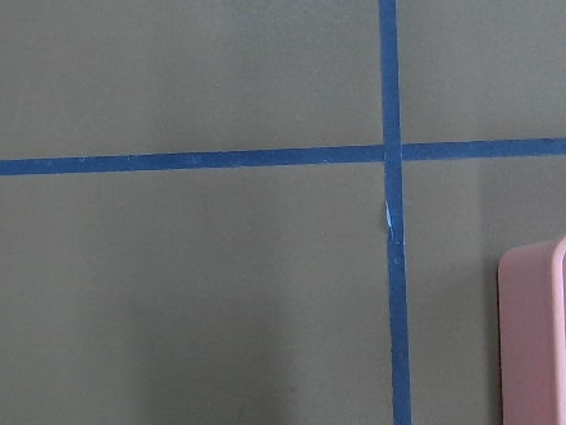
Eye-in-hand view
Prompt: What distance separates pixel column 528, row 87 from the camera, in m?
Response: Roughly 0.359 m.

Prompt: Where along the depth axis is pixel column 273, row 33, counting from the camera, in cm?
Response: Roughly 36.7 cm.

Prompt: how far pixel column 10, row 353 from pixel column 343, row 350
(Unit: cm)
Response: Roughly 20.8 cm.

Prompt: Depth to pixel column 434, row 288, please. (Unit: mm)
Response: Roughly 356 mm.

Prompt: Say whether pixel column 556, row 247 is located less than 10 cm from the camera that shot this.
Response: No.

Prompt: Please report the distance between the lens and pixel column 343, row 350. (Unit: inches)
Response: Roughly 14.1 in.

